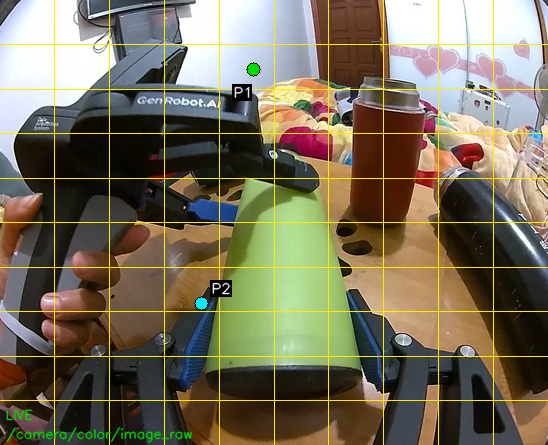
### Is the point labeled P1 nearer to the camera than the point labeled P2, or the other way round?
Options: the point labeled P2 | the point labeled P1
the point labeled P2

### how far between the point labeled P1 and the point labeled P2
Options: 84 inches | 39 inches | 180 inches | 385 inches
84 inches

